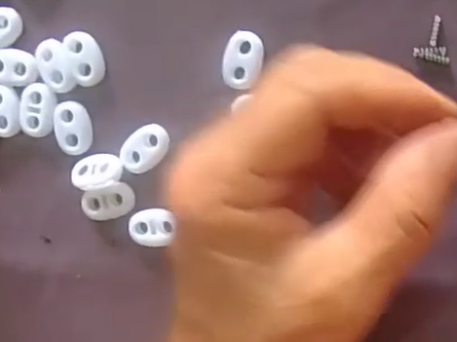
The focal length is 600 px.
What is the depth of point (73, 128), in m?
0.25
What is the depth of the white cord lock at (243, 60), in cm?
23.8
